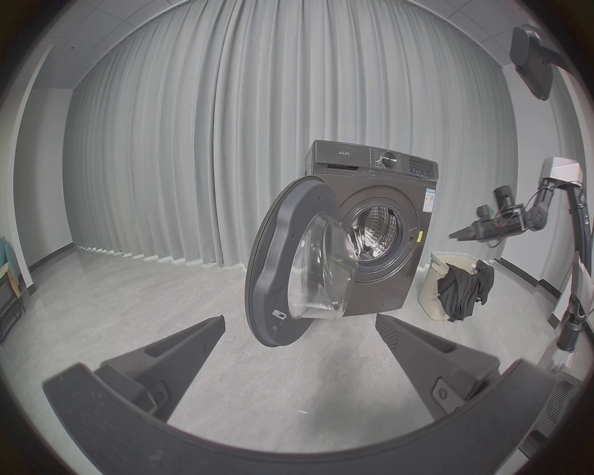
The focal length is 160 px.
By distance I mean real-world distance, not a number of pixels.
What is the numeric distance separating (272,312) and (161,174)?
4.744ft

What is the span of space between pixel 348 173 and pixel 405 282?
652mm

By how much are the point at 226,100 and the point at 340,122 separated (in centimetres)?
83.3

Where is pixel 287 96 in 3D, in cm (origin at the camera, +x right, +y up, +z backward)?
(-6.4, 97.5, -89.3)

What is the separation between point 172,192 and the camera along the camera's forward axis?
1.10 metres

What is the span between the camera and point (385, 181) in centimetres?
57.4

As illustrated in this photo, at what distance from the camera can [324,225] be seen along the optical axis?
1.170 ft

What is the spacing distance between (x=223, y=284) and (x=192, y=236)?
1.694ft

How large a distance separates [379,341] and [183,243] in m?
1.56

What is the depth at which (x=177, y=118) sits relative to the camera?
88.2 cm

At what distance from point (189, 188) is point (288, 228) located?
1.22 metres

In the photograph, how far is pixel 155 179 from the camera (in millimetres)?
1040

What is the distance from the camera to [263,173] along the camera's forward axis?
3.457 ft

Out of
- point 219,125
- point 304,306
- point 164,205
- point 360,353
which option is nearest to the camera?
point 304,306

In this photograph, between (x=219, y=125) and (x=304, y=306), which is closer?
(x=304, y=306)

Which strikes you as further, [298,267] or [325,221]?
[325,221]

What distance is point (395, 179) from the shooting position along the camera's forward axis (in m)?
0.57

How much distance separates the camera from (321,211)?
38.6cm

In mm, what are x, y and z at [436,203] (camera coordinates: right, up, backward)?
(1186, 289, -1078)

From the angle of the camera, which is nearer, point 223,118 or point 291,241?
point 291,241

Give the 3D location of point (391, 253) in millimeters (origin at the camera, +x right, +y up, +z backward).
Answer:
(467, -82, -720)

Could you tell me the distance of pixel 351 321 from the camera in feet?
2.59

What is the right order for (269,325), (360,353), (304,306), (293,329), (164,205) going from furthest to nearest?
(164,205) → (360,353) → (293,329) → (304,306) → (269,325)
